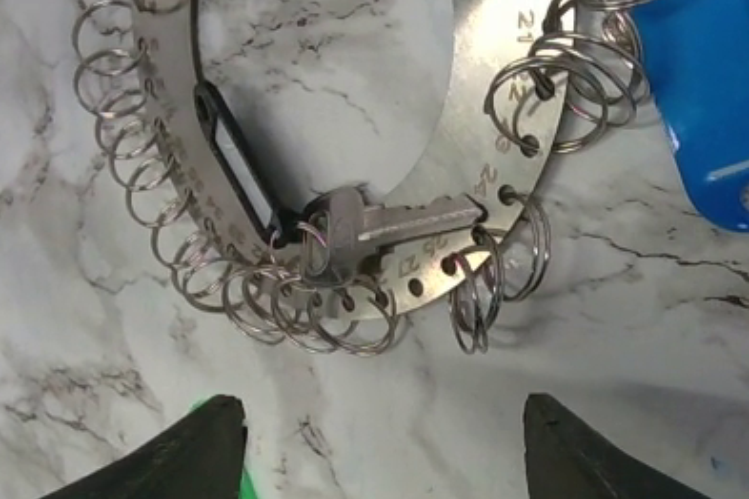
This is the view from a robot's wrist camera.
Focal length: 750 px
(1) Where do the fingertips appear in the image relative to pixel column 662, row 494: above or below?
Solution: Above
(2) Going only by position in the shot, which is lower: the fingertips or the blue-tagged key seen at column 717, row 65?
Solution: The fingertips
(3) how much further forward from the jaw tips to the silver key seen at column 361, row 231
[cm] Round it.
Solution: 5 cm
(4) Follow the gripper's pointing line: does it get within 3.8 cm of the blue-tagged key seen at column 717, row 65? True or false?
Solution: False
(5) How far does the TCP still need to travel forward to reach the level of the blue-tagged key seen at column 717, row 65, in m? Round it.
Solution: 0.03 m
